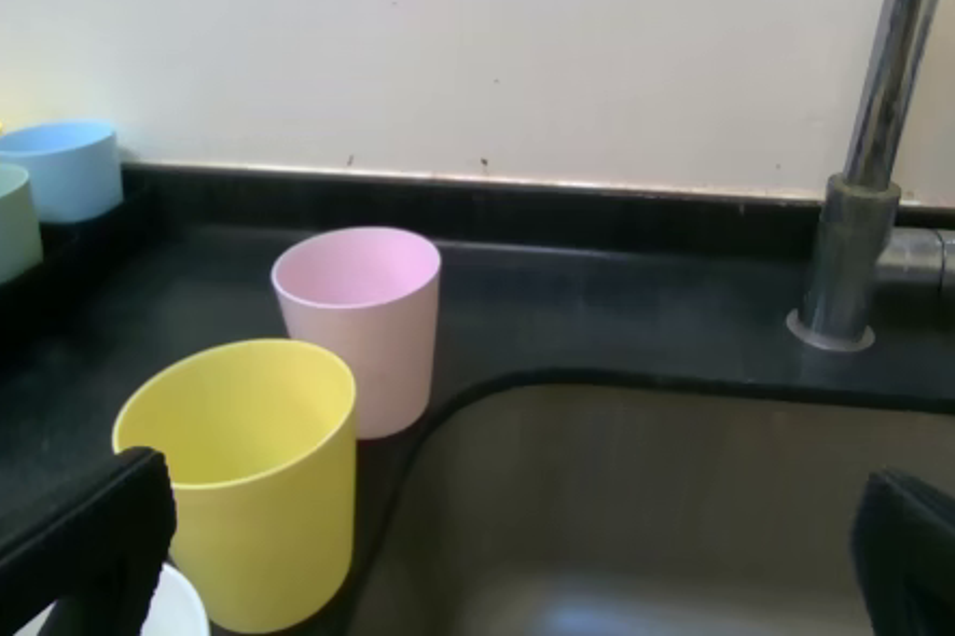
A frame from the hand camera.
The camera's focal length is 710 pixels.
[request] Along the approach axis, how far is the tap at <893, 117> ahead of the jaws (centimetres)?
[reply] 26.4 cm.
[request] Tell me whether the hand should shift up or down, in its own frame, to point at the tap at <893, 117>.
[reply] Down.
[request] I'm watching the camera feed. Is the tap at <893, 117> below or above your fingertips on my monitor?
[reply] Above.
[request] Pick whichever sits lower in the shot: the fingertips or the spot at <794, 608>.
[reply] The spot at <794, 608>.
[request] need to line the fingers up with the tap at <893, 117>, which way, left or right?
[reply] Right.
